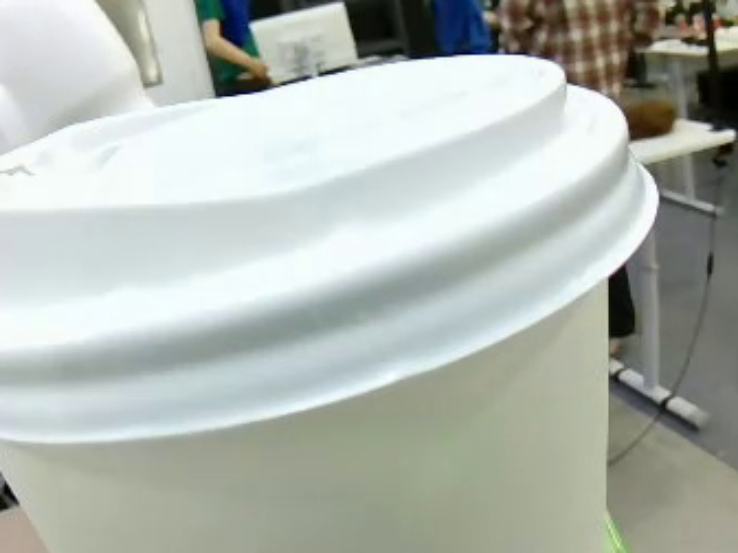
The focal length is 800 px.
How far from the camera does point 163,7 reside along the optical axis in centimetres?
597.2

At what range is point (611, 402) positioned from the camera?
245.7 cm

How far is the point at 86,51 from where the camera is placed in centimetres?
45.7

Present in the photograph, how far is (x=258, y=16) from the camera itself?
6156 millimetres

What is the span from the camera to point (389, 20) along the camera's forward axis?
21.250 ft

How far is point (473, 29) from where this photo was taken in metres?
4.451

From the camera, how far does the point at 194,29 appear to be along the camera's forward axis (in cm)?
609.7

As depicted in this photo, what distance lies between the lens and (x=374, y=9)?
641.4 centimetres

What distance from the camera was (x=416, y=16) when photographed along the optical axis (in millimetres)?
6553
